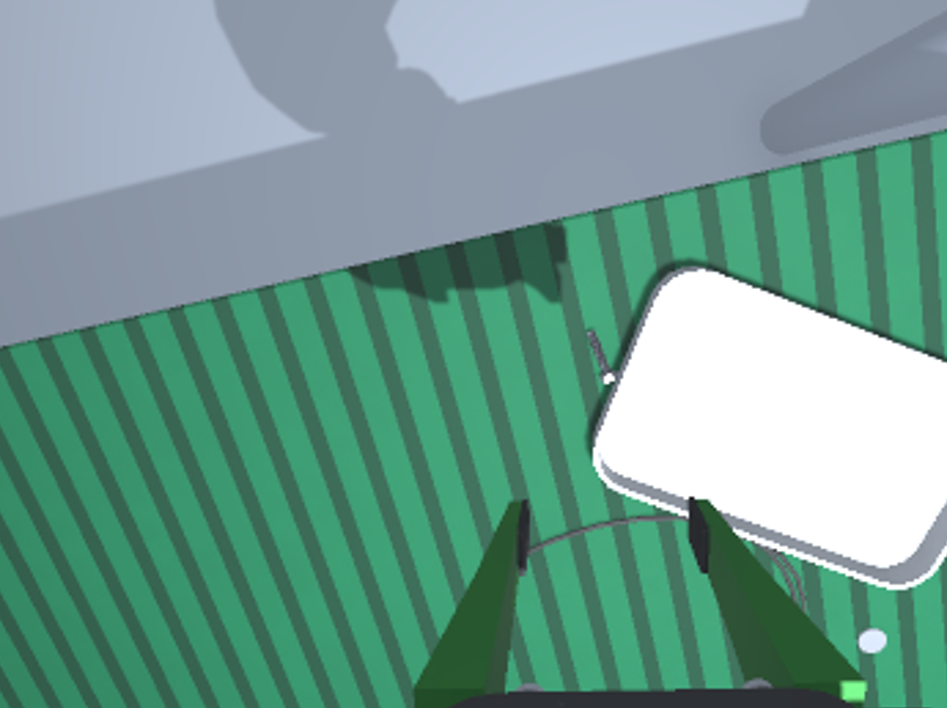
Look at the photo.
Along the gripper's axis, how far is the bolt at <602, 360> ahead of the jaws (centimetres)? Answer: 20.6 cm.
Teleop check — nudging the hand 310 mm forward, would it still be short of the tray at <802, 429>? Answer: Nope.
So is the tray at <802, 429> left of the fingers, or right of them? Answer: Right.
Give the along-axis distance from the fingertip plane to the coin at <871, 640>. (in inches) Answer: 8.3 in.
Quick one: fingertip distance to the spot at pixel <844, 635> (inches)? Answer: 13.4 in.
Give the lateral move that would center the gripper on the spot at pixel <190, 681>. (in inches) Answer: Left: 11.4 in.
